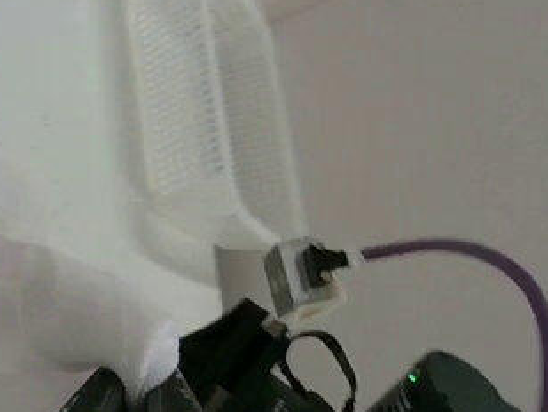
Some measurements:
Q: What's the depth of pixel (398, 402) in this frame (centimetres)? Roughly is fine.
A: 34
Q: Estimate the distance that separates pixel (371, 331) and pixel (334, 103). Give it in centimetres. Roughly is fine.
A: 29
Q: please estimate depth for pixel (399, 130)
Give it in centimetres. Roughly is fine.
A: 88
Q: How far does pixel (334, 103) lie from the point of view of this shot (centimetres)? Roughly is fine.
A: 92
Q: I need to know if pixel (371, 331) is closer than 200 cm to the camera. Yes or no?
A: yes
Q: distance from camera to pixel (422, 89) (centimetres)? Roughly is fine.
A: 89
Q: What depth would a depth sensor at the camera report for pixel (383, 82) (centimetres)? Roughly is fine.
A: 91
